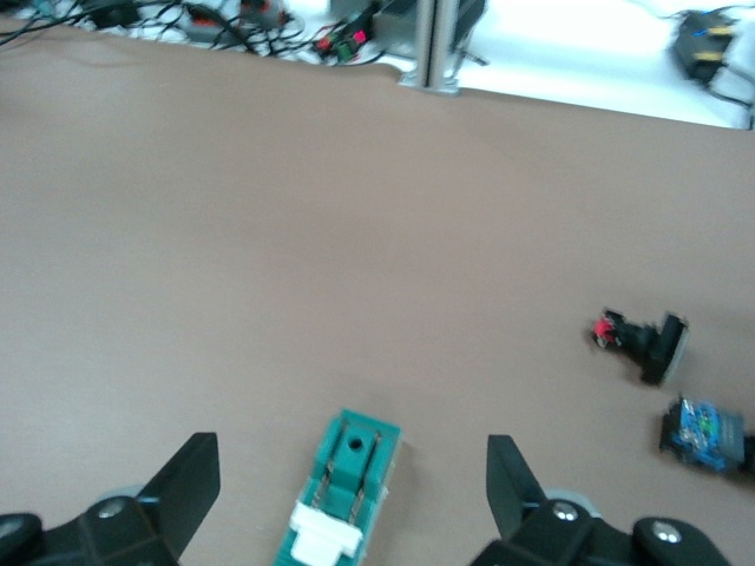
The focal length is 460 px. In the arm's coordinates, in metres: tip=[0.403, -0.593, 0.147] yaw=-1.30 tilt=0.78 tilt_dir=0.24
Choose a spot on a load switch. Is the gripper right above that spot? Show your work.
Load switch: pixel (342, 491)
Spot straight below the gripper: (358, 529)
Error right in the image ≈ -0.009 m
Error up in the image ≈ 0.022 m
Image right, in the arm's axes = (cos(yaw), sin(yaw)) = (cos(-1.30), sin(-1.30)) = (0.267, -0.964)
Image up, in the arm's axes = (-sin(yaw), cos(yaw)) = (0.964, 0.267)
Move = error right × image right + error up × image up = -0.009 × (0.267, -0.964) + 0.022 × (0.964, 0.267) = (0.019, 0.015) m
Goal = tip + move = (0.403, -0.593) + (0.019, 0.015) = (0.422, -0.578) m
Length of the move = √(0.019² + 0.015²) = 0.024 m
Lined up (within 0.02 m)? 0.024 ≥ 0.02, so no
